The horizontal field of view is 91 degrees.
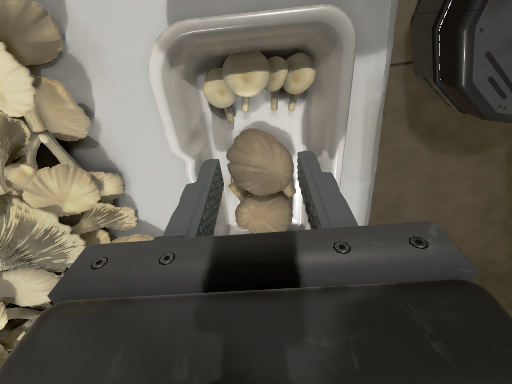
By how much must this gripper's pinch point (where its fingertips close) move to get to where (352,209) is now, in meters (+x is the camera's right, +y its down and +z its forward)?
(0.078, 0.030, 0.045)

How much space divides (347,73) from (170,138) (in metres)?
0.099

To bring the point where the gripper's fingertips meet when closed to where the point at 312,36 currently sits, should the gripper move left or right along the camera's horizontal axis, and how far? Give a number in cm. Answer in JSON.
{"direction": "right", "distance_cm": 2.6}

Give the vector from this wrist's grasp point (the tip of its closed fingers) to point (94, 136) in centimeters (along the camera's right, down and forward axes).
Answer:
(-11.8, -2.5, 1.6)

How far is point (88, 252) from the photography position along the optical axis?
0.079 meters

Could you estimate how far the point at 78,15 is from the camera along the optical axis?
139 mm

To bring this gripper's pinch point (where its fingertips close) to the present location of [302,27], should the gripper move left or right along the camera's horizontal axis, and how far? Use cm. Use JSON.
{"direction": "right", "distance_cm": 1.9}

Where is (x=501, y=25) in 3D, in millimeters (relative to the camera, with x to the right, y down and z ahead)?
(534, -362, 544)

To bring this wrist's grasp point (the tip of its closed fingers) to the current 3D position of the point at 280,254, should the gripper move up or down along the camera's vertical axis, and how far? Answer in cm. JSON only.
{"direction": "down", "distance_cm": 3.3}

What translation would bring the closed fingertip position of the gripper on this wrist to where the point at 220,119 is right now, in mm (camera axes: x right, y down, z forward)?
(-26, -33, 4)

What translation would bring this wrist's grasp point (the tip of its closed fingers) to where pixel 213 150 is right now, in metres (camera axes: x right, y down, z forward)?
(-0.033, -0.014, 0.016)

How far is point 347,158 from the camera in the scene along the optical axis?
18.3 centimetres

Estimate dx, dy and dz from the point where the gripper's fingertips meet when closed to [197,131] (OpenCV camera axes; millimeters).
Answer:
(-40, -23, -3)

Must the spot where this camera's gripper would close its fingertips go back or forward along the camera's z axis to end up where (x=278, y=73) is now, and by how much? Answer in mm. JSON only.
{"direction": "back", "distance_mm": 20}

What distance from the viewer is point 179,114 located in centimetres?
14.2

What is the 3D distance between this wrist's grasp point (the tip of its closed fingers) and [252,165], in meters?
0.005

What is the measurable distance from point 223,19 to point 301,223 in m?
0.157

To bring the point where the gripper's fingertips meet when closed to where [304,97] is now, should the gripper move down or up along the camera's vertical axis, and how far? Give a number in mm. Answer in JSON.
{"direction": "up", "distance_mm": 44}

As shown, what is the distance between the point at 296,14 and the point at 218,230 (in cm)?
15.3

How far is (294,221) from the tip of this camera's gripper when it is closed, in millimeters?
73
